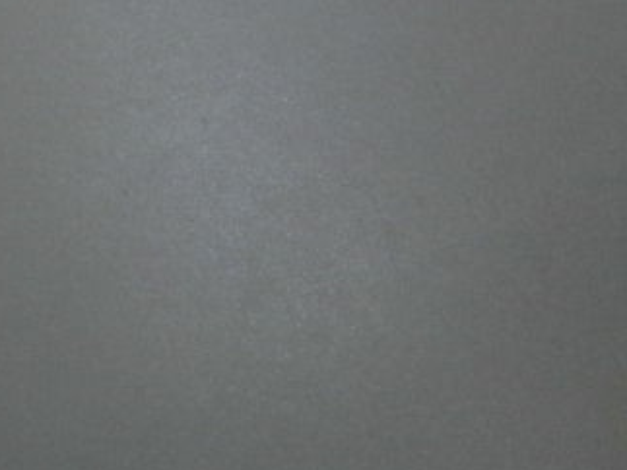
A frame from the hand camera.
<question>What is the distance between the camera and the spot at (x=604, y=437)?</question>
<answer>24 cm.</answer>
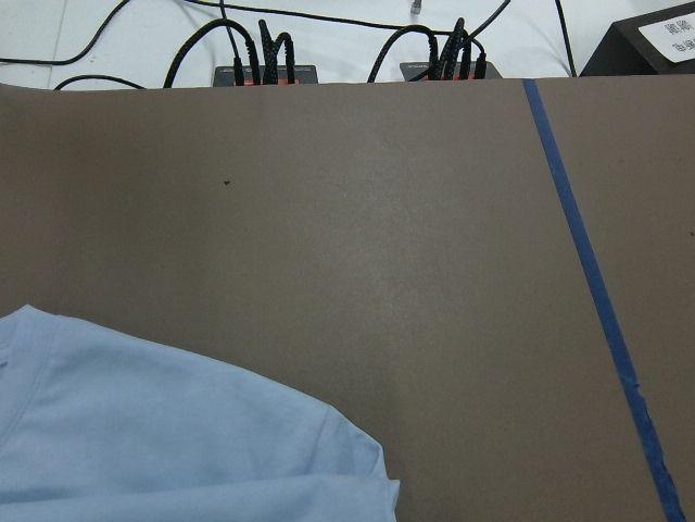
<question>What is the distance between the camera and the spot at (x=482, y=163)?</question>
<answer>33 cm.</answer>
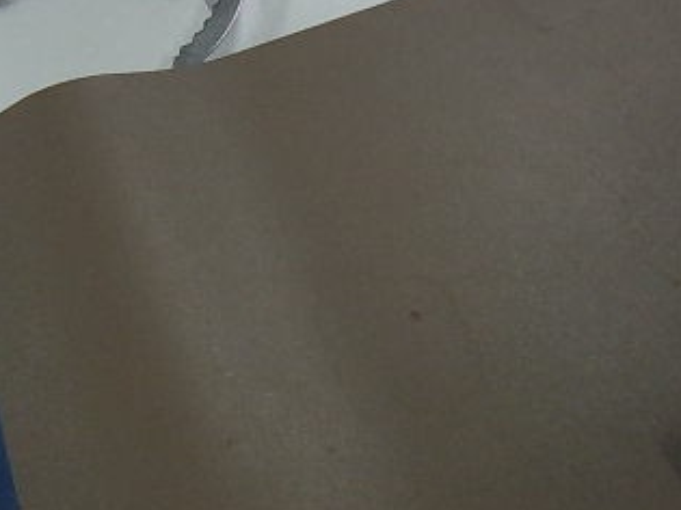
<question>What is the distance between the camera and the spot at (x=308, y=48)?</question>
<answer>34 cm.</answer>
